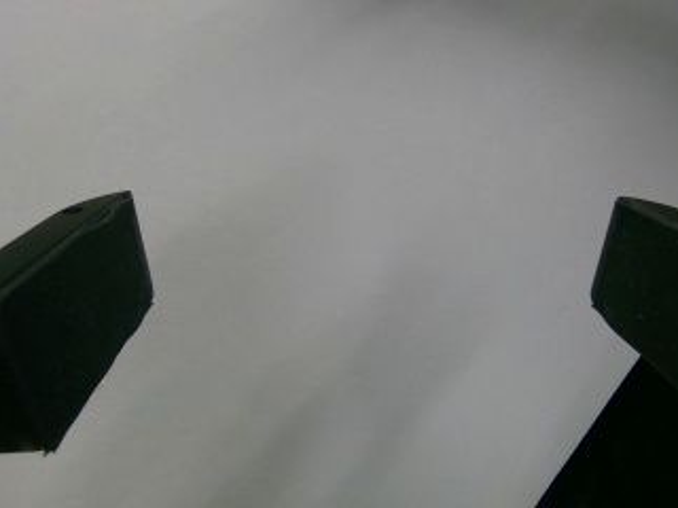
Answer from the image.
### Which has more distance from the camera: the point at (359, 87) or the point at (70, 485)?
point at (359, 87)

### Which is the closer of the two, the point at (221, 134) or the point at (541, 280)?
point at (541, 280)

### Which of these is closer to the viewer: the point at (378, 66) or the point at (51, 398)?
point at (51, 398)

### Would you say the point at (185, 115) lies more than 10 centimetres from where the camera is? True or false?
True.

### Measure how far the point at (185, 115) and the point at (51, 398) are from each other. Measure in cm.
19.9

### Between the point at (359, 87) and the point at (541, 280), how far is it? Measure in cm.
13.8

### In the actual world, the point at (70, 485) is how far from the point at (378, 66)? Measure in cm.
23.8

